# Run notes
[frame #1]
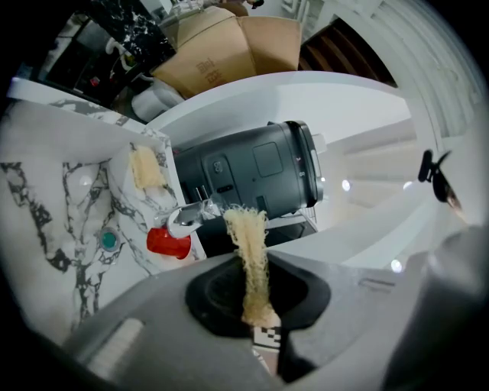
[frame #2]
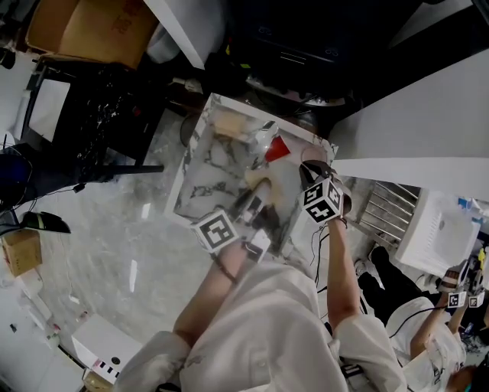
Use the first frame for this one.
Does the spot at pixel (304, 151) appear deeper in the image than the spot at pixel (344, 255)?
yes
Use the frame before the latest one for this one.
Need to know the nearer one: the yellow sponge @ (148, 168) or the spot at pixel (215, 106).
the yellow sponge @ (148, 168)
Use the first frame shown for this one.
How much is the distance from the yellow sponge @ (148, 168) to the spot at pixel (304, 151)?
approximately 26.0 inches
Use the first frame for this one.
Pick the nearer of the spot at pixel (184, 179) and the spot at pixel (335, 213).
the spot at pixel (184, 179)
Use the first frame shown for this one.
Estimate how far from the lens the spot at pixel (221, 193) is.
approximately 24.5 inches
